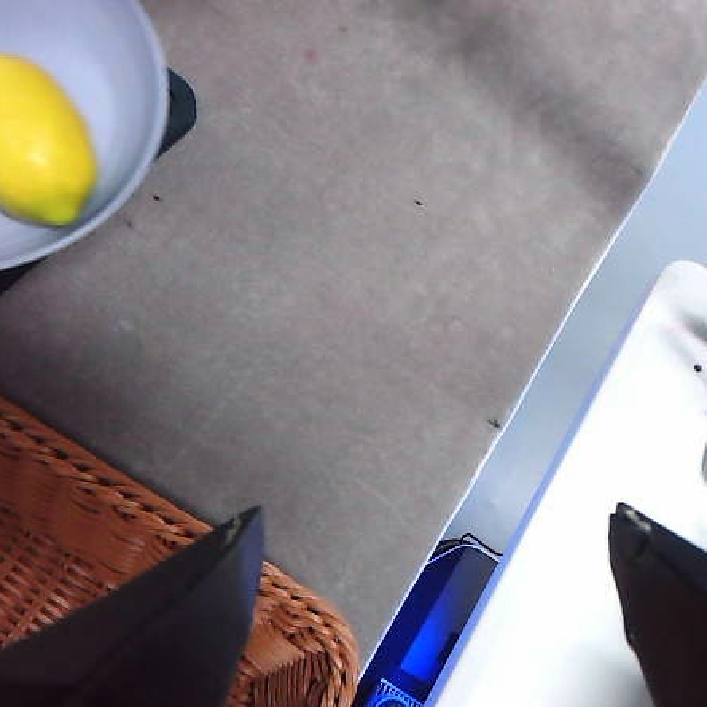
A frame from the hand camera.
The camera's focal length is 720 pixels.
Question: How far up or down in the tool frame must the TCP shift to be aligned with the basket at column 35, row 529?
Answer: 0.117 m down

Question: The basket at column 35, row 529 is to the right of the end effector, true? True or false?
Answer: False

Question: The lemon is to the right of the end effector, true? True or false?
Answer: False

